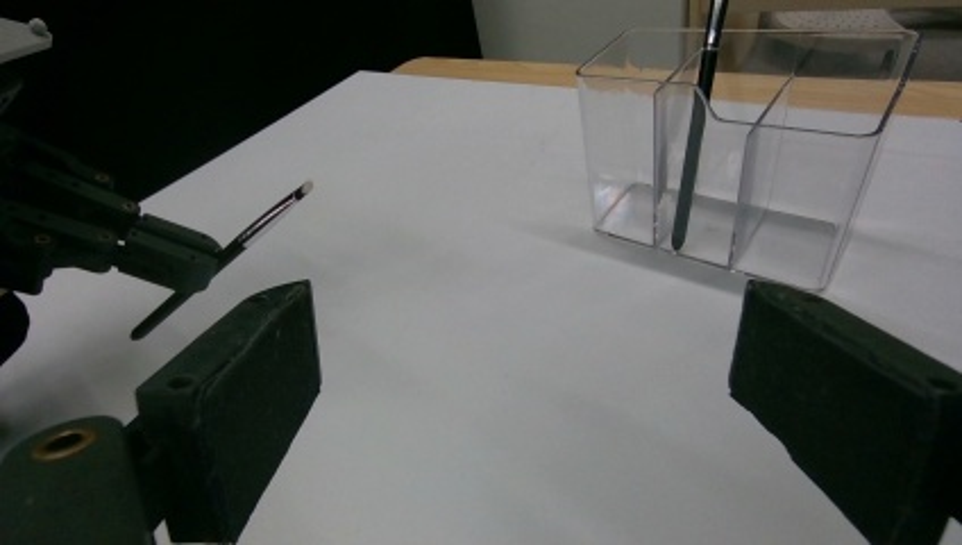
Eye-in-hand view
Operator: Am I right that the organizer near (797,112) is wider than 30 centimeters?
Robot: No.
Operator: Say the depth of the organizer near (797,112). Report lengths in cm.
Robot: 24.2 centimeters.
